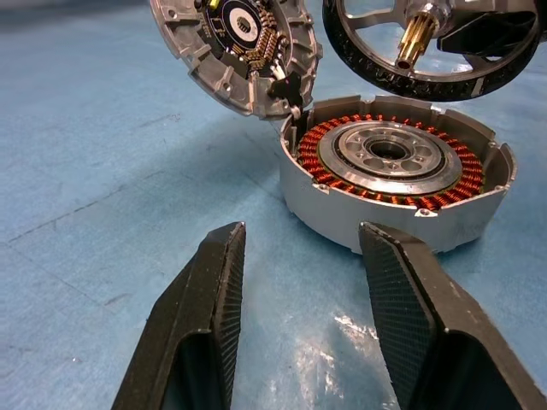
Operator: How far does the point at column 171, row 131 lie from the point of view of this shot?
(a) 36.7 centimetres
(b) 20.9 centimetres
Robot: b
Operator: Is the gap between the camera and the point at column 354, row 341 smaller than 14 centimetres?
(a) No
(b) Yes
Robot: b
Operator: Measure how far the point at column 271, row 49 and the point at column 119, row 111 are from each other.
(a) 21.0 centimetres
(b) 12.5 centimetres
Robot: b
